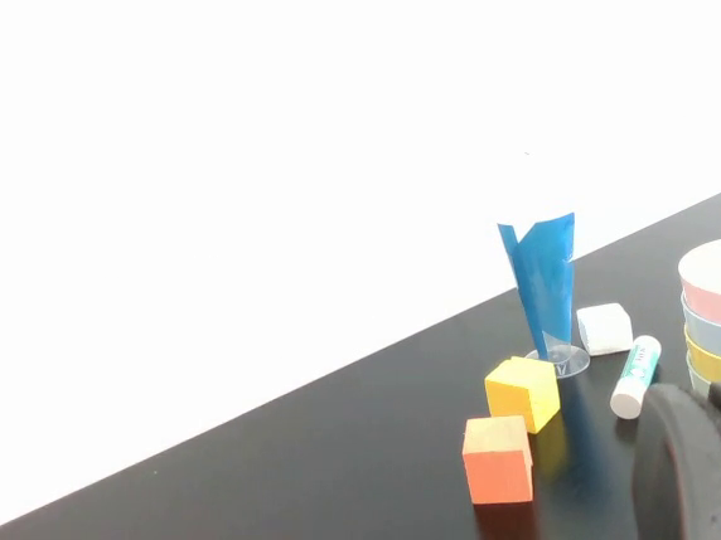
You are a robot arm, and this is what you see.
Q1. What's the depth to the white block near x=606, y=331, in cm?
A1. 62 cm.

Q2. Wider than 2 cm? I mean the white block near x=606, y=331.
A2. Yes.

